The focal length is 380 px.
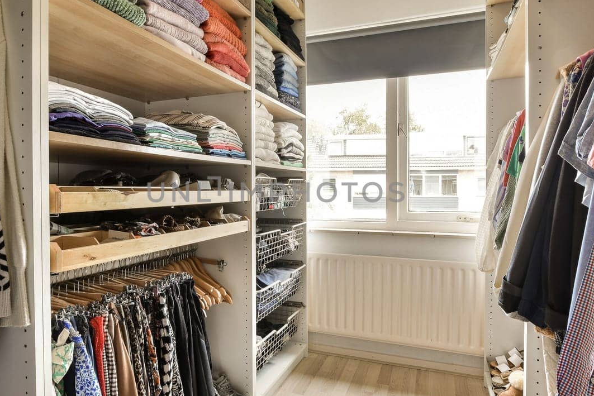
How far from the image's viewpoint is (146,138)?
1194mm

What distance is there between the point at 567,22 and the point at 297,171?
62.2 inches

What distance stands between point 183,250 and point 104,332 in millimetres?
734

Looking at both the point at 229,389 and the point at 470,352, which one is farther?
the point at 470,352

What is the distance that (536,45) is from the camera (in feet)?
3.68

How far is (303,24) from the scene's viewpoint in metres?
2.39

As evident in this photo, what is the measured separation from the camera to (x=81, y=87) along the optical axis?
1.47 metres

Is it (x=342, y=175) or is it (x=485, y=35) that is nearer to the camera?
(x=485, y=35)

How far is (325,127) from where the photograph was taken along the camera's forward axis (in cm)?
274

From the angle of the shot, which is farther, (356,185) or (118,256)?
(356,185)

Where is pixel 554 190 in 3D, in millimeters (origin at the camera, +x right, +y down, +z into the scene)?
(568, -18, 892)

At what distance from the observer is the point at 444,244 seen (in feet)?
7.95

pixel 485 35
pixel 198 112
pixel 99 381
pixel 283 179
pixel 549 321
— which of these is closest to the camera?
pixel 549 321

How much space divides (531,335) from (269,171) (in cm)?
160

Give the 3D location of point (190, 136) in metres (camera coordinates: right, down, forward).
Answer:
(-0.40, -0.23, 1.39)

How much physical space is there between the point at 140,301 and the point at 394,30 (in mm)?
2195

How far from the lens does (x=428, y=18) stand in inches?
95.0

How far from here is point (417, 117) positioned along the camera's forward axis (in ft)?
8.33

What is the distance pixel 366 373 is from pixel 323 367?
10.3 inches

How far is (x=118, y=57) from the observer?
1203mm

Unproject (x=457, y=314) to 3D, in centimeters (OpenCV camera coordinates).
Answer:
(93, 68, 232)

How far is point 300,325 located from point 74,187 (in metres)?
1.93

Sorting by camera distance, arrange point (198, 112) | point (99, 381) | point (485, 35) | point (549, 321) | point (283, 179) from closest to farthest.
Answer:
point (549, 321) → point (99, 381) → point (198, 112) → point (485, 35) → point (283, 179)
